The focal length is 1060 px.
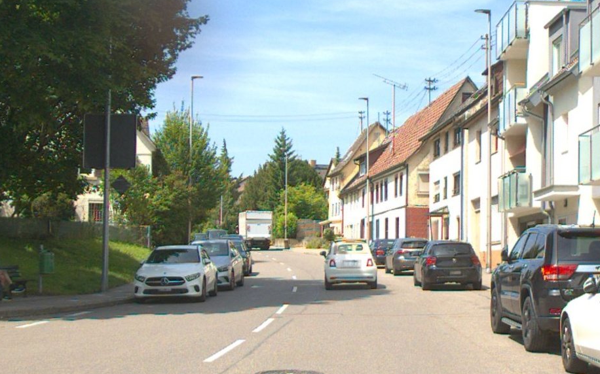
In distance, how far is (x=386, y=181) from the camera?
66619 mm

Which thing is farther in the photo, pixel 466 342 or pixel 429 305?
pixel 429 305

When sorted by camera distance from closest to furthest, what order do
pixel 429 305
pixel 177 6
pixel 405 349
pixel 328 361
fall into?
1. pixel 328 361
2. pixel 405 349
3. pixel 429 305
4. pixel 177 6

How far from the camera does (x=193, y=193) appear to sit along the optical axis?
58.5 metres

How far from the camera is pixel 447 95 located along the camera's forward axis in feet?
215

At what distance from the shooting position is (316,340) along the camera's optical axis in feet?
55.7

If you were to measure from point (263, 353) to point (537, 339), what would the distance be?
152 inches

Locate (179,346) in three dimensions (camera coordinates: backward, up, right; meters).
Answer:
(-15.94, -2.28, -1.80)

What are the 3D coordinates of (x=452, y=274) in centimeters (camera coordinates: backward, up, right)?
(-3049, -242, 445)

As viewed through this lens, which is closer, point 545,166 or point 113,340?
point 113,340

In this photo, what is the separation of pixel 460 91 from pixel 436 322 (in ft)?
140

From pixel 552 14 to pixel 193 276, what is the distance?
16631 millimetres

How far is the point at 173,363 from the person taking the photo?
1337 centimetres

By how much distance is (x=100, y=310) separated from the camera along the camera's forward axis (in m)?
25.7

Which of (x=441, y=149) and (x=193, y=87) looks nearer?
(x=441, y=149)

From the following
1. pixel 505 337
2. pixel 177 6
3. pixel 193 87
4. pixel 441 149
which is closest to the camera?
pixel 505 337

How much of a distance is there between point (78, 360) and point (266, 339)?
4.00 meters

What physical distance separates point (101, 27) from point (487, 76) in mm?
20361

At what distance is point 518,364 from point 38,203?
34.4m

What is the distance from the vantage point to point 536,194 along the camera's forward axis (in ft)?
106

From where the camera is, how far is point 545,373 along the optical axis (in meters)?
12.6

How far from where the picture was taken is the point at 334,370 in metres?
12.9

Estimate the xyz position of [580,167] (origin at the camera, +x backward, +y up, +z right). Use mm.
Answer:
(-27137, 501, 7293)
